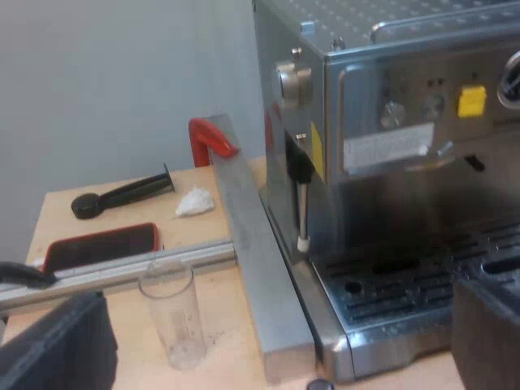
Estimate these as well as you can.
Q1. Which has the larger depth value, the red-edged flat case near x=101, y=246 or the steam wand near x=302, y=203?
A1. The red-edged flat case

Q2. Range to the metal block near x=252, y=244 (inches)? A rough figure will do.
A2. 23 inches

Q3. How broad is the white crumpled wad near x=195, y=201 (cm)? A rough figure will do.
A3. 5 centimeters

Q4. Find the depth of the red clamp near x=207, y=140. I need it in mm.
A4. 799 millimeters

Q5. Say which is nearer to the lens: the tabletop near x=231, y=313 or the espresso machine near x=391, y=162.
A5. The espresso machine

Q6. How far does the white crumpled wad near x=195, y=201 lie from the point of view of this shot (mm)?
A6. 730 millimeters

